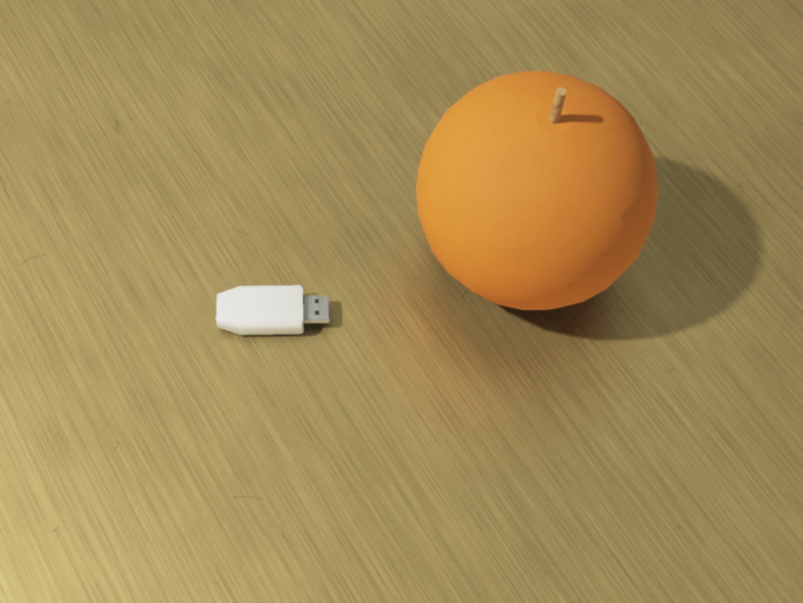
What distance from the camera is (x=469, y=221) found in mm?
297

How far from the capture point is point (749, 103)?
0.38 metres

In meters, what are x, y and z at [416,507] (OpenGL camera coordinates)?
(0.004, -0.051, -0.302)

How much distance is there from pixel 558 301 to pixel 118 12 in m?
0.17

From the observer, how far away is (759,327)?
0.34m

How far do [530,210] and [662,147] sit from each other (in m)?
0.09

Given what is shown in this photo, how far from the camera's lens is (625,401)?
32.1 cm

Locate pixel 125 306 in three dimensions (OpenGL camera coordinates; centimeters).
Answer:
(-7.4, -0.1, -32.7)

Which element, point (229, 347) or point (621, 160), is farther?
point (229, 347)

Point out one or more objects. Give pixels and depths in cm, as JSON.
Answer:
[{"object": "plug", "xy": [269, 310], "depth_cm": 32.2}]

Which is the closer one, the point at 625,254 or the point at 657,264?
the point at 625,254

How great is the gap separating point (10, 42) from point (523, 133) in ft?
0.57

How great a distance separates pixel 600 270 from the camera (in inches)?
11.87

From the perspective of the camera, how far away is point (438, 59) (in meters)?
0.38

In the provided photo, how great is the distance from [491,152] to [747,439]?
0.333 ft

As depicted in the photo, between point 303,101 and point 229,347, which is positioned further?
point 303,101

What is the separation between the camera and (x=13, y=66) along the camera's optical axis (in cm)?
36.9

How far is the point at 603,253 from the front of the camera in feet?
0.98
